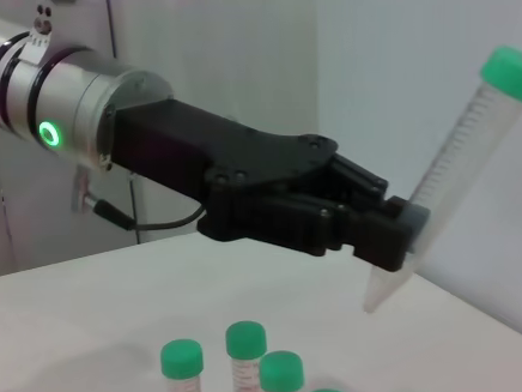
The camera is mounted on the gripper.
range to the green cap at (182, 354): 29.6 centimetres.
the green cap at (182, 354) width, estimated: 1.7 centimetres.
